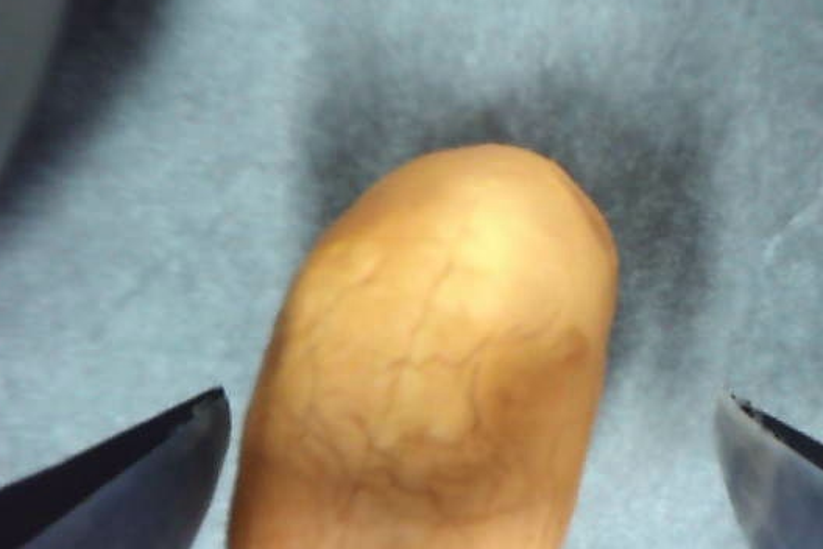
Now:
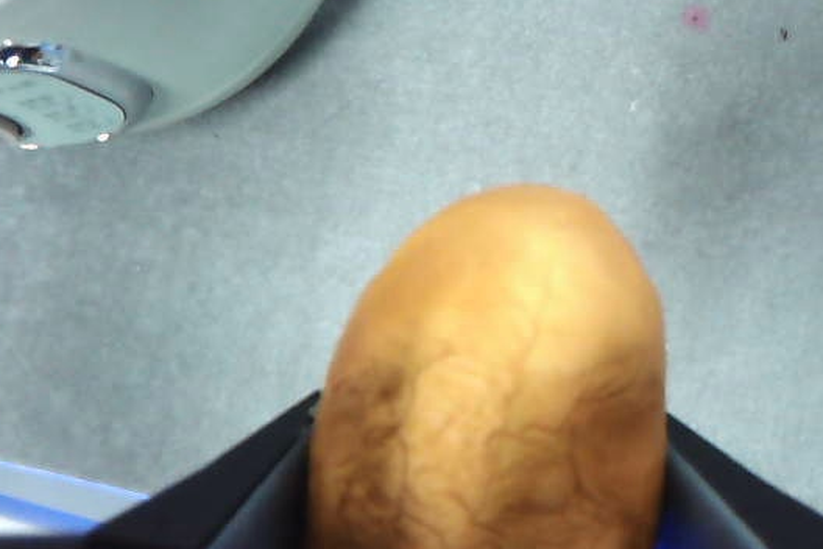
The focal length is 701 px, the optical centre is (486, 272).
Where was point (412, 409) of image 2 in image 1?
moved
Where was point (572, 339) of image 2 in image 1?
moved
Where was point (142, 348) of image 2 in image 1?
out of view
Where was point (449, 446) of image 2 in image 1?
moved
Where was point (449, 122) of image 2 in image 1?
hidden
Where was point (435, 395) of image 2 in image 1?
moved
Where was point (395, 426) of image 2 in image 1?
moved
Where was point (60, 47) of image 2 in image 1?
out of view
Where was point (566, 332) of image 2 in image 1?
moved
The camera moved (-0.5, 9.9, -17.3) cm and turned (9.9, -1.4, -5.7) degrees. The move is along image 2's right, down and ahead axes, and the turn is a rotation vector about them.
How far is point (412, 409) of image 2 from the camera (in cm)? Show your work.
In image 1: it moved, so can't triangulate
Depth by eye ≈ 8.7 cm
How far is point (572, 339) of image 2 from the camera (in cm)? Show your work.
In image 1: it moved, so can't triangulate
Depth by eye ≈ 8.9 cm
